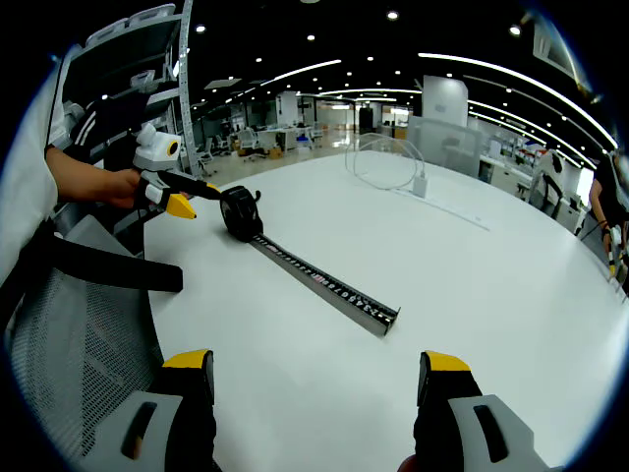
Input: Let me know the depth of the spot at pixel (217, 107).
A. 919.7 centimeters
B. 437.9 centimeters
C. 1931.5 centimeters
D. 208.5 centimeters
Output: B. 437.9 centimeters
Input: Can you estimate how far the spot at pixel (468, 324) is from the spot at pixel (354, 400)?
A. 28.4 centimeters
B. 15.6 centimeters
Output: B. 15.6 centimeters
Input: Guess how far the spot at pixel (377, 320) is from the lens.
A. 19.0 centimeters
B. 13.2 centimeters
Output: A. 19.0 centimeters
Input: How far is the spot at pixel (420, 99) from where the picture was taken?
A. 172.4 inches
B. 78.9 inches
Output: A. 172.4 inches
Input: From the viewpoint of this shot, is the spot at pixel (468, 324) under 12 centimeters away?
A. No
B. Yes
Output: A. No
